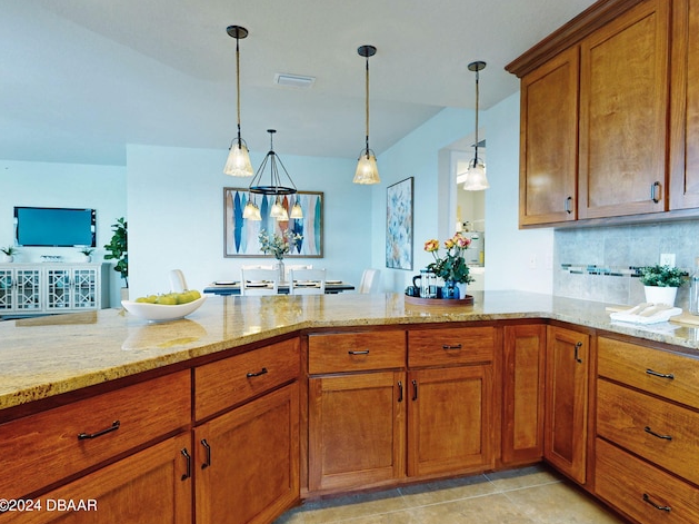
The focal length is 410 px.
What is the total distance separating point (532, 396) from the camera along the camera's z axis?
80.3 inches

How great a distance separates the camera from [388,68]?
2.46 metres

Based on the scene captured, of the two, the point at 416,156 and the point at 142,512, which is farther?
the point at 416,156

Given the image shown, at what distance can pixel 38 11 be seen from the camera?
2.38m

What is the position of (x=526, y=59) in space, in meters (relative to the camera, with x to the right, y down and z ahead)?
(1.01, -1.16, 2.31)

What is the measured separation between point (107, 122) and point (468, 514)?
4.91m

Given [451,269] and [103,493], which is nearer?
[103,493]

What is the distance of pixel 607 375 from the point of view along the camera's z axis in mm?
1681

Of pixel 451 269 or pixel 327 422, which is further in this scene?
pixel 451 269

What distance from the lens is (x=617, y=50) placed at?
185 centimetres

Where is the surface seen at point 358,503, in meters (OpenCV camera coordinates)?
(0.04, 1.13, 1.89)

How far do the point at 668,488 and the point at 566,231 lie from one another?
1.50 meters

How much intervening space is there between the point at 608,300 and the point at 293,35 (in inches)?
87.8

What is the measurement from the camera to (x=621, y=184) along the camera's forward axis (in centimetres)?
185

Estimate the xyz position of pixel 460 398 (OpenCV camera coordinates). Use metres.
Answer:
(0.53, 0.65, 1.93)

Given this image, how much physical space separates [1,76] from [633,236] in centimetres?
458

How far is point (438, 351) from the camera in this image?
1.89m

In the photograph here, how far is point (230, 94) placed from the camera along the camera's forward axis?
3.66m

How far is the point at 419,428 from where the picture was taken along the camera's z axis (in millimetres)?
1890

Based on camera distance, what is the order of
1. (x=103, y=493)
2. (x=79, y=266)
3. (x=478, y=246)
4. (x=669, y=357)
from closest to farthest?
(x=103, y=493)
(x=669, y=357)
(x=79, y=266)
(x=478, y=246)

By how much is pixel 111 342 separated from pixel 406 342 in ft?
3.82

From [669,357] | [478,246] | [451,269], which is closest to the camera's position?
[669,357]

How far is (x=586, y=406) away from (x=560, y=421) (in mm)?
210
